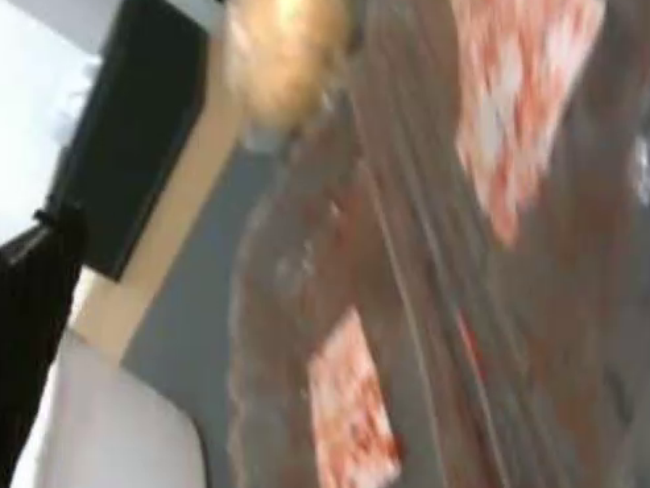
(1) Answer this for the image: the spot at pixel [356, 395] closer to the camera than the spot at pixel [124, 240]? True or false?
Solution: True
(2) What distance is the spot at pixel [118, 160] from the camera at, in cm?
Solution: Around 66.4 cm.
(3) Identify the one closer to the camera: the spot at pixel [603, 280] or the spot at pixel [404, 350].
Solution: The nearer one is the spot at pixel [603, 280].
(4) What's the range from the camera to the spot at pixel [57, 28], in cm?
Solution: Its depth is about 69.9 cm.
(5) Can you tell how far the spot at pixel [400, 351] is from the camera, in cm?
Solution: About 23.7 cm.
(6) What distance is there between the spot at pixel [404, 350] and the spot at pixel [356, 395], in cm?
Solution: Looks like 2.6 cm.
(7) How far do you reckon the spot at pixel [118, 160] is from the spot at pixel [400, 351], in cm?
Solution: 50.1 cm
